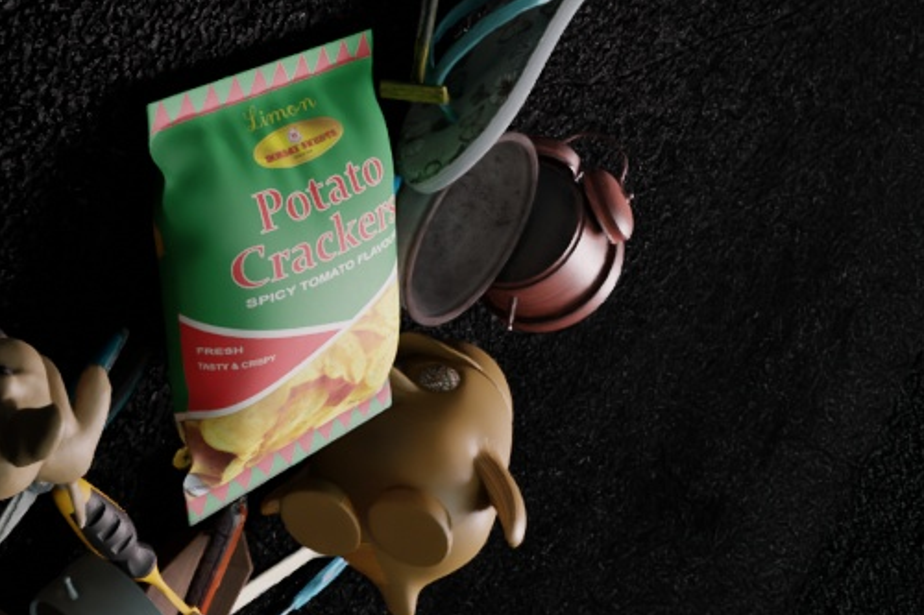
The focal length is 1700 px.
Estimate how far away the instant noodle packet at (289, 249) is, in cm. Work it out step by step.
Endpoints: (370, 34), (193, 522)
Physical size ≈ 30.9 cm
Size in the image = √((370 - 193)² + (522 - 34)²) = 519 px
Depth = focal length · physical size / size in the image = 1700 · 30.9 / 519 = 101.2 cm
